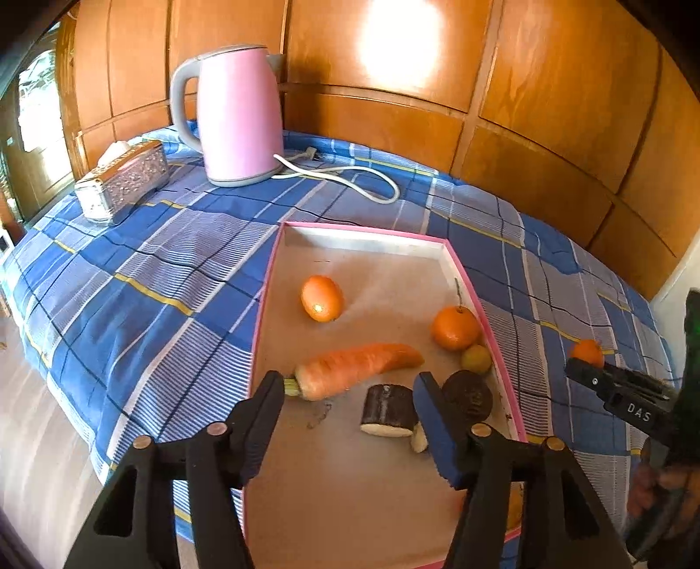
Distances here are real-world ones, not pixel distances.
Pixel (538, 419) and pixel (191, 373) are 0.306m apart.
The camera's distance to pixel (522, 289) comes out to 0.312m.
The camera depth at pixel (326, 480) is 0.146m.
